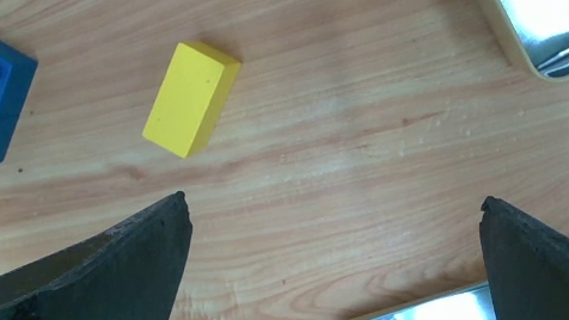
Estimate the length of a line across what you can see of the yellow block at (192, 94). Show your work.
Physical size ≈ 5.3 cm
Endpoints: (168, 150), (212, 48)
Size in pixels = √((212 − 168)² + (150 − 48)²) = 111 px
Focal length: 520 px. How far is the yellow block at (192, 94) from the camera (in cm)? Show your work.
Distance = focal length × physical size ÷ size in pixels = 520 × 5.3 ÷ 111 = 24.8 cm
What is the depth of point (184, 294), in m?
0.292
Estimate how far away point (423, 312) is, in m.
0.269
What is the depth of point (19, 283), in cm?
8.2
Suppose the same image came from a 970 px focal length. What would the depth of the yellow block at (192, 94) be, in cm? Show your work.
Distance = focal length × physical size ÷ size in pixels = 970 × 5.3 ÷ 111 = 46.3 cm
